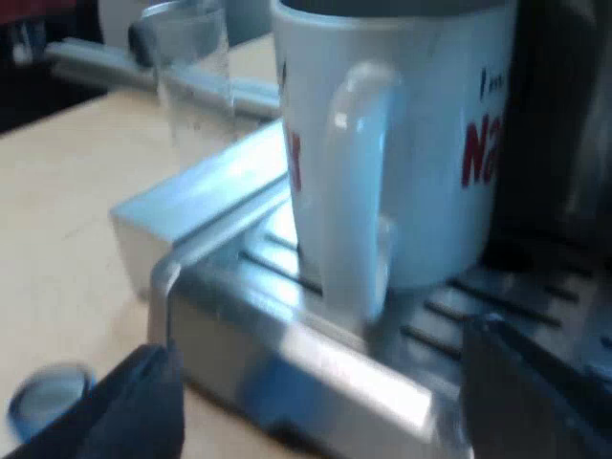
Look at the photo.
What's the camera depth reading for the surface at column 344, row 31?
Approximately 167 millimeters.
The surface at column 142, row 122 — depth?
Approximately 520 millimeters.
What's the z-distance of the surface at column 300, row 236 from the camera?
Approximately 232 millimeters.
Of the surface at column 285, row 180 and the surface at column 163, row 270, which is a longer way from the camera?
The surface at column 285, row 180.
How far away does the surface at column 254, row 271 sit from the point where this was shot?
Approximately 232 millimeters.
What's the depth to the surface at column 550, row 67?
Approximately 221 millimeters.
How distant is the surface at column 344, row 31 from the surface at column 285, row 180?
Approximately 143 millimeters.
